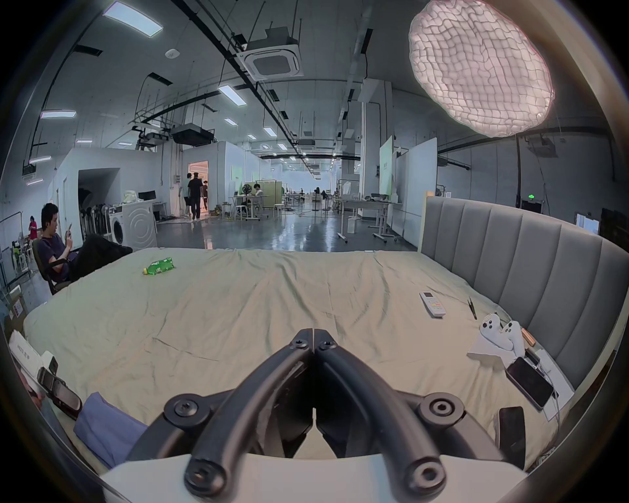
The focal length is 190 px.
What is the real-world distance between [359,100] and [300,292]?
5.366 meters

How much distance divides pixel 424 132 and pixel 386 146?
13.340ft

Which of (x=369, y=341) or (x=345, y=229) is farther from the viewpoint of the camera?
(x=345, y=229)

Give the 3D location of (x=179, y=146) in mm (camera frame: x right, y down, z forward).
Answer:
(-5500, -4279, 5430)

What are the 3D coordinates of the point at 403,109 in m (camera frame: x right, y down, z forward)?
(3.279, -5.279, 5.075)

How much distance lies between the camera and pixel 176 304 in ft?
1.556

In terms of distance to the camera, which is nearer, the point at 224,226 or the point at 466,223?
the point at 466,223

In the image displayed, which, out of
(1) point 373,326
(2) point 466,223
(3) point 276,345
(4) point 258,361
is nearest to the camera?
(4) point 258,361

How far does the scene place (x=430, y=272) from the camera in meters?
0.753

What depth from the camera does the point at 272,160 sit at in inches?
260.49

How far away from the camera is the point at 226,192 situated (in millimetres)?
6276

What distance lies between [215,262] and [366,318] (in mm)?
740

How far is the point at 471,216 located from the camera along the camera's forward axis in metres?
0.590

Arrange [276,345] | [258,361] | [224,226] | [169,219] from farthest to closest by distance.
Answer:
1. [169,219]
2. [224,226]
3. [276,345]
4. [258,361]

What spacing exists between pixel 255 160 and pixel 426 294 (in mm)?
7659

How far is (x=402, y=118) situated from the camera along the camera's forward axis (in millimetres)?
5244

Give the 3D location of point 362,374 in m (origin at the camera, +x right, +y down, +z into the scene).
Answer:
(0.019, 0.049, 0.063)

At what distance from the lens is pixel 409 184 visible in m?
3.016

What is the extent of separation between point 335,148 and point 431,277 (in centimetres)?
745.2

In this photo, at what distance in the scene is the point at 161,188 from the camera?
5.350 meters

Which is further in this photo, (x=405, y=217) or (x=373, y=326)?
(x=405, y=217)

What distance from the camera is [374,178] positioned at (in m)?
5.321

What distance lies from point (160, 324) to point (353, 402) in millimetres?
560
